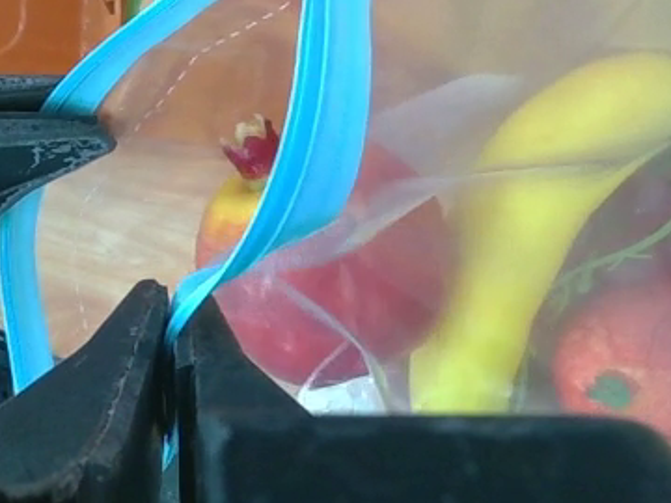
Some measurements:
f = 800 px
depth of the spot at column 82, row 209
Approximately 50.6 cm.

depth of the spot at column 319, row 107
Approximately 12.1 cm.

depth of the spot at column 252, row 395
Approximately 9.3 cm.

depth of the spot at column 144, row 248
Approximately 47.1 cm.

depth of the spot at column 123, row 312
Approximately 12.9 cm.

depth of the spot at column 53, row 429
Approximately 8.1 cm.

